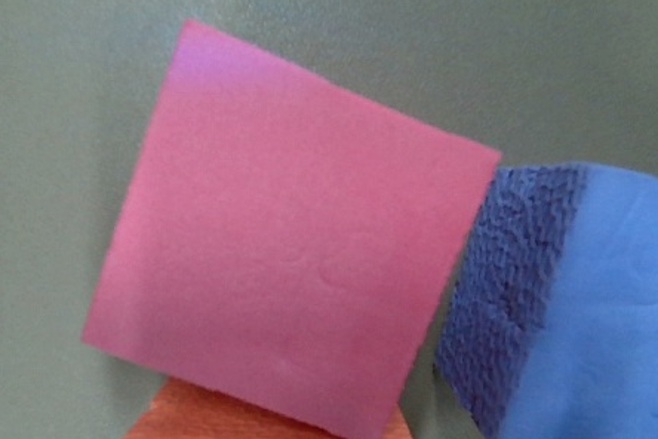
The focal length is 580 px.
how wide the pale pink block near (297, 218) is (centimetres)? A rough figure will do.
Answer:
5 cm.
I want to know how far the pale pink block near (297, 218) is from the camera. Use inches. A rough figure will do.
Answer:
4 in.
